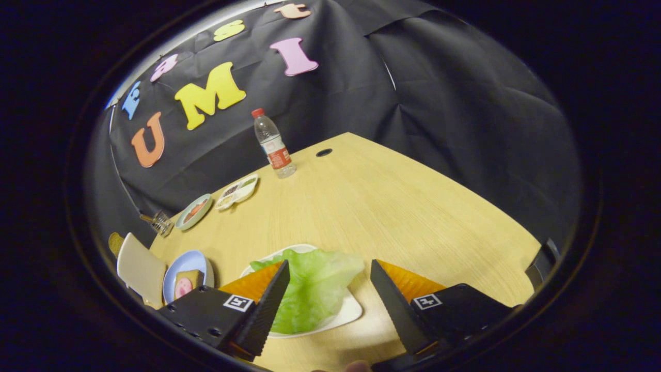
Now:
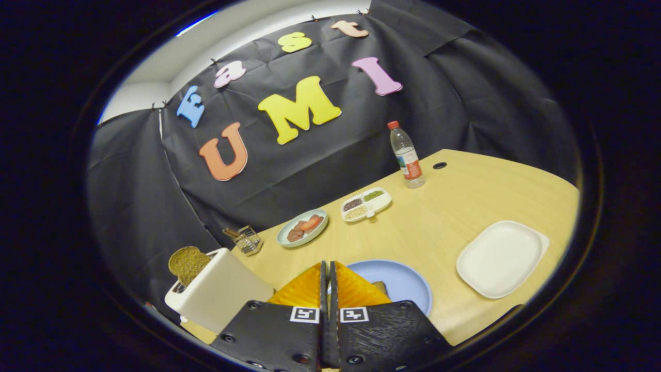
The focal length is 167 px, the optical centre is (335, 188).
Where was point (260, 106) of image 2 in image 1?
[176, 96]
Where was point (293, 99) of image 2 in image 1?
[204, 86]
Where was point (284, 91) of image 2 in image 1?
[199, 79]
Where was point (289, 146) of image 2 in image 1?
[197, 131]
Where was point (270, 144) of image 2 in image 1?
[182, 130]
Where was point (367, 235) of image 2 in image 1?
[222, 226]
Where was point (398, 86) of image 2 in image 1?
[314, 65]
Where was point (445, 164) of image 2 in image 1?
[330, 151]
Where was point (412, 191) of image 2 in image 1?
[277, 181]
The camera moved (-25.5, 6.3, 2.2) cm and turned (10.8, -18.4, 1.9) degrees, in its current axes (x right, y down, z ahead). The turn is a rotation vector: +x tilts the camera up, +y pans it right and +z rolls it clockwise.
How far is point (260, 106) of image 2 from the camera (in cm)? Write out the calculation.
In image 1: (176, 96)
Lens distortion: too large to triangulate
Depth by eye ~ 70.7 cm
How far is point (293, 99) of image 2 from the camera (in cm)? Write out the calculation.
In image 1: (204, 86)
Lens distortion: too large to triangulate
Depth by eye ~ 70.9 cm
